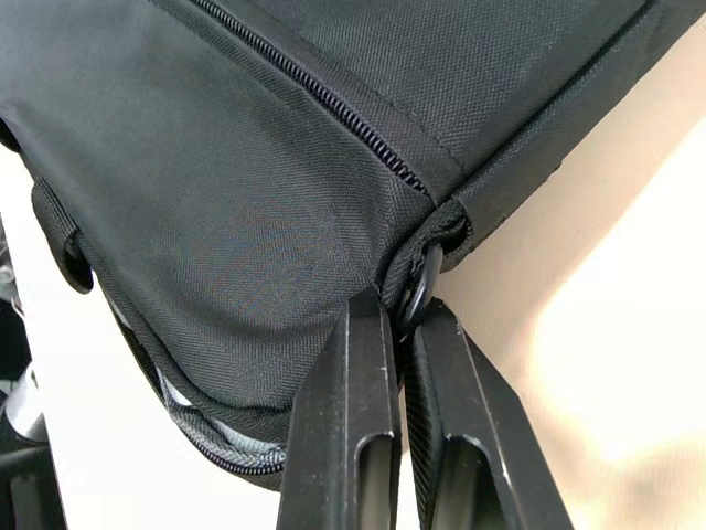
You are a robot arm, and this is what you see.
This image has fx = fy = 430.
Is the point at column 592, row 281 or is the point at column 104, row 114 the farther one from the camera?
[A] the point at column 104, row 114
[B] the point at column 592, row 281
-> A
How do the point at column 129, row 246 and the point at column 248, row 240 compare, which is closer to the camera?
[A] the point at column 129, row 246
[B] the point at column 248, row 240
-> B
Which of the point at column 363, row 56 and the point at column 173, row 352 is the camera farther from?
[A] the point at column 363, row 56
[B] the point at column 173, row 352
-> B
